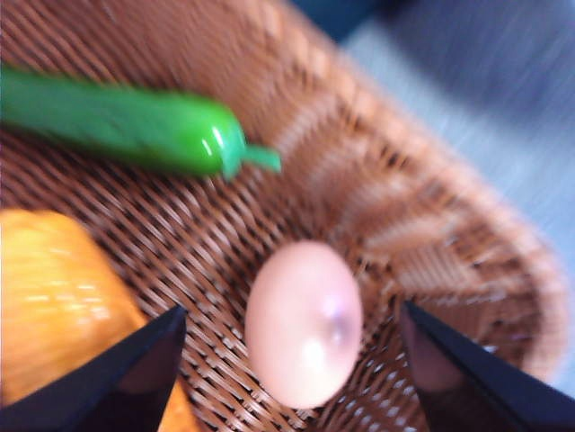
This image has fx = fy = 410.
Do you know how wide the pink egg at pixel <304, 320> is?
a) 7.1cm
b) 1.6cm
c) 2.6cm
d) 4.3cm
d) 4.3cm
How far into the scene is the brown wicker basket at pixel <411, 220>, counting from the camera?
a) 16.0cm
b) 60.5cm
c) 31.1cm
a) 16.0cm
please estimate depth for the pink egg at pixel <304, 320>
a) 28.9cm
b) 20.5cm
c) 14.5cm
c) 14.5cm
